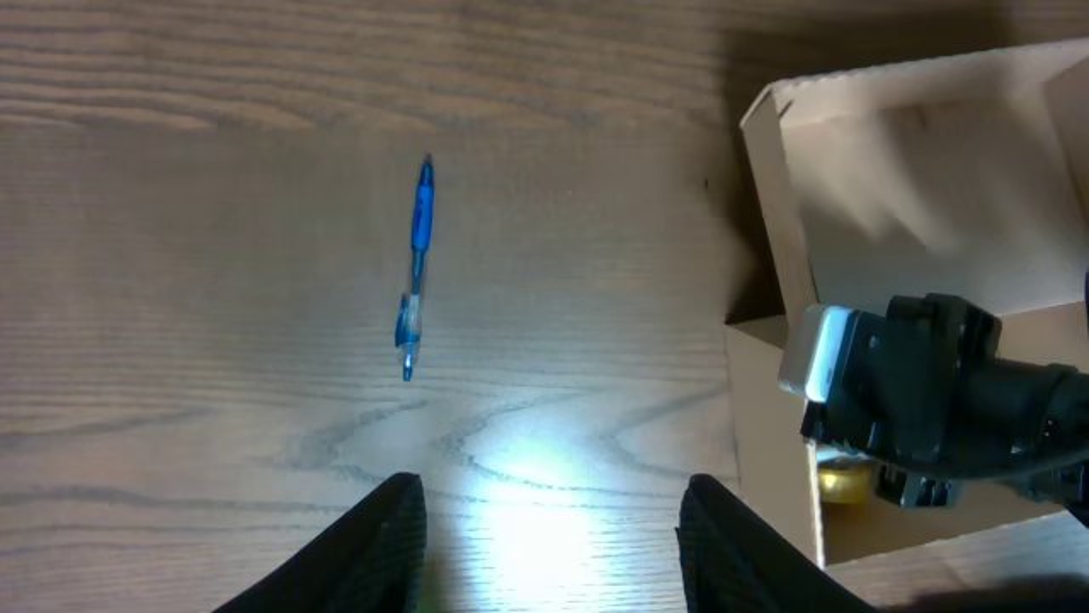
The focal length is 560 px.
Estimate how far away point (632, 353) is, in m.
0.39
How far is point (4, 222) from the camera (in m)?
0.33
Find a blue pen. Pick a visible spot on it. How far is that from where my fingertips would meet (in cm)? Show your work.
Where the fingertips would meet: at (542, 503), depth ≈ 9.5 cm
Blue pen: at (410, 324), depth ≈ 36.9 cm
Ahead = object depth - fingertip depth = 36.9 - 9.5 = 27.4 cm
Right of the fingertips ≈ -9.0 cm
Down from the fingertips ≈ -2.2 cm
Total distance = √(ahead² + right² + down²) = √(27.4² + (-9.0)² + (-2.2)²) = 28.9 cm
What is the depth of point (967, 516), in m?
0.33
